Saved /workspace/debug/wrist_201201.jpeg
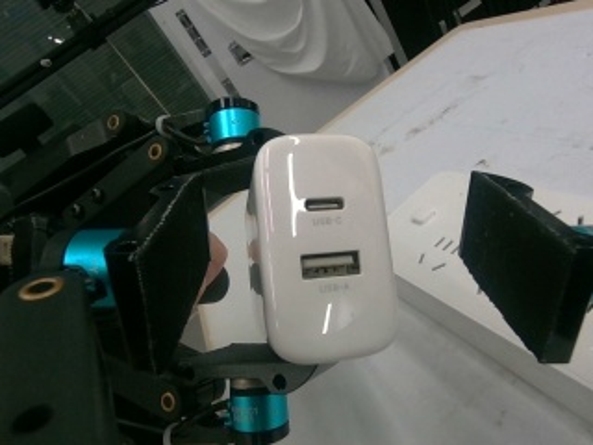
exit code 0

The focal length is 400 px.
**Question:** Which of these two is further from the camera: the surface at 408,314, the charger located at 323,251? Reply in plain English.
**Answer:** Comparing the charger located at 323,251 and the surface at 408,314, the more distant object is the surface at 408,314.

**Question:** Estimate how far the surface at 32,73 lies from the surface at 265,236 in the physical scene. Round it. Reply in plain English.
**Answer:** The segment joining the surface at 265,236 and the surface at 32,73 has a length of 122 centimetres.

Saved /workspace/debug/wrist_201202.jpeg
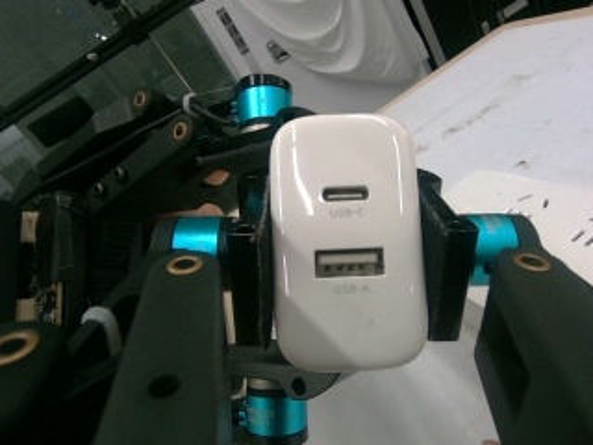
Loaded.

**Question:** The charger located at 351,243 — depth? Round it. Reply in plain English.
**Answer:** The charger located at 351,243 appears at a camera distance of 8 centimetres.

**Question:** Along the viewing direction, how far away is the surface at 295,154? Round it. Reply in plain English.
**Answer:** From the lens, the surface at 295,154 is about 9 centimetres away.

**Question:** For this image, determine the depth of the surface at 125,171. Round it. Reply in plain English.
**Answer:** From the viewpoint of this photo, the surface at 125,171 is 12 centimetres away.

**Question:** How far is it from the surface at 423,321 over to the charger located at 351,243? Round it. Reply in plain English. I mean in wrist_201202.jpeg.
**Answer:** A string stretched from the surface at 423,321 to the charger located at 351,243 would measure 2 centimetres.

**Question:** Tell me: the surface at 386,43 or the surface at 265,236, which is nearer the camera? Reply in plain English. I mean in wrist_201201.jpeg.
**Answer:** Looking at the surface at 386,43 and the surface at 265,236, the camera sits closer to the surface at 265,236.

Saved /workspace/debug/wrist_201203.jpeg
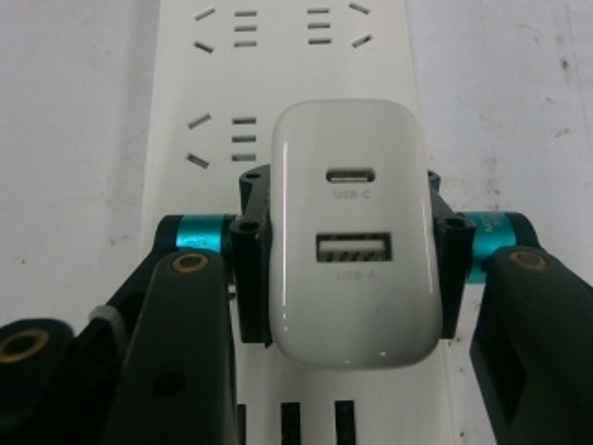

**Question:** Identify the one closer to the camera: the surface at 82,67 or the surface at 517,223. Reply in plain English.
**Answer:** Of the two, the surface at 82,67 and the surface at 517,223, the one nearest the camera is the surface at 517,223.

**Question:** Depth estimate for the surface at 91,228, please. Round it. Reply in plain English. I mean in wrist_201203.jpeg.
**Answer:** In camera coordinates, the surface at 91,228 has a depth of 15 centimetres.

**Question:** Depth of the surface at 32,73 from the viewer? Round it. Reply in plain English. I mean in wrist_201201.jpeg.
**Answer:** In camera coordinates, the surface at 32,73 has a depth of 103 centimetres.

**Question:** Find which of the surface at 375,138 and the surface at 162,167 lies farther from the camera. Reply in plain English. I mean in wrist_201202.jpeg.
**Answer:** For the surface at 375,138 versus the surface at 162,167, the deeper object is the surface at 162,167.

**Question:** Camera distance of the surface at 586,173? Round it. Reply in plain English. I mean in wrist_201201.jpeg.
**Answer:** The z-distance from the camera to the surface at 586,173 is 24 centimetres.

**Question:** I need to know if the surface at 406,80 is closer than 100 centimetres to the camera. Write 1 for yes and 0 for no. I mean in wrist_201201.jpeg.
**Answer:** 1

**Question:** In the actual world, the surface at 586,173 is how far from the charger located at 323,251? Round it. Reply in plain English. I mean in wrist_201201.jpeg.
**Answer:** As the crow flies, the surface at 586,173 to the charger located at 323,251 is 24 centimetres.

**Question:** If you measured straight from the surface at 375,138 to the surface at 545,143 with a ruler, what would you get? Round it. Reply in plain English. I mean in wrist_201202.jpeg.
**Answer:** From the surface at 375,138 to the surface at 545,143 it is 28 centimetres.

